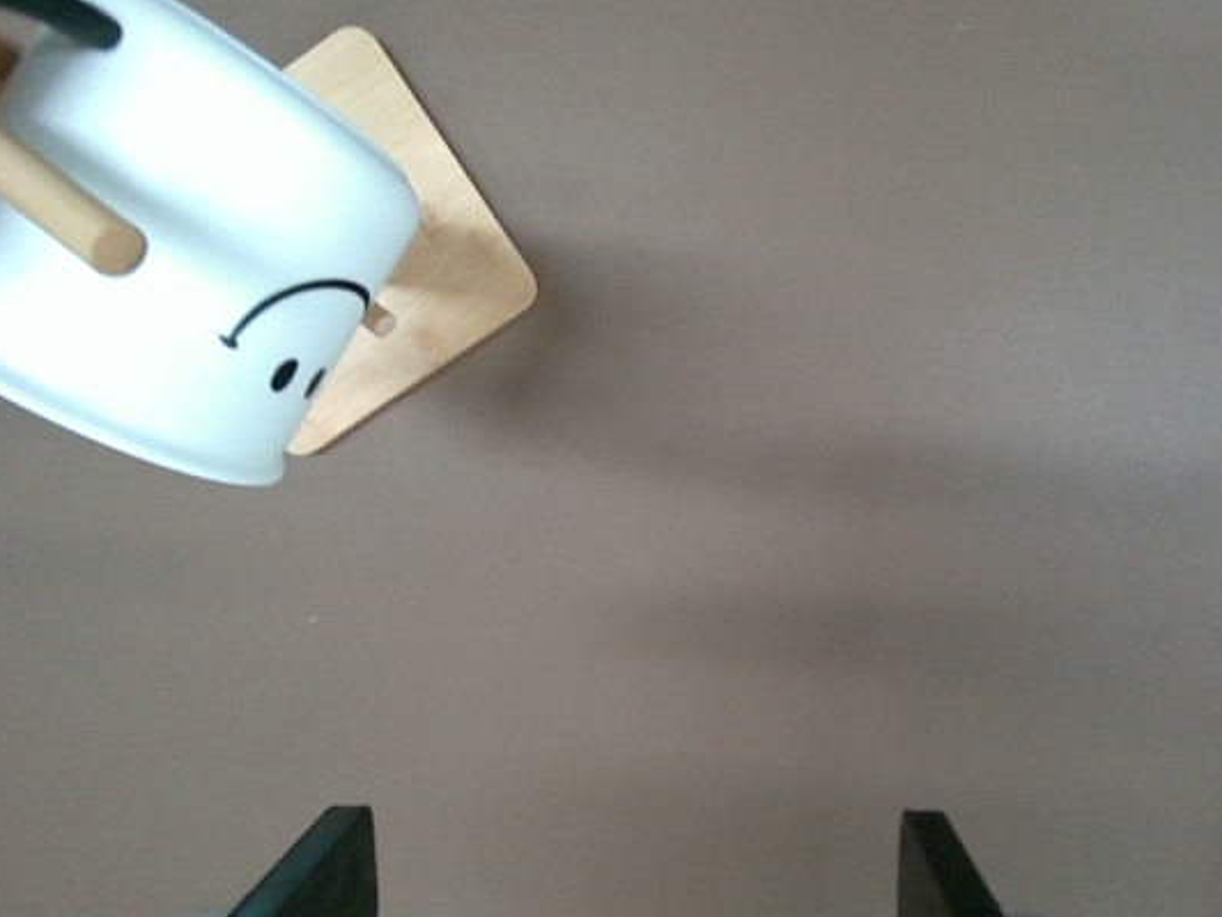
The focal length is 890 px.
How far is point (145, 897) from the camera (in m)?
0.505
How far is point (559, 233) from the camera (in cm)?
46.7
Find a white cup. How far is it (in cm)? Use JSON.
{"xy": [189, 361], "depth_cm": 19.5}
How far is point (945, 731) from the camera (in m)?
0.521
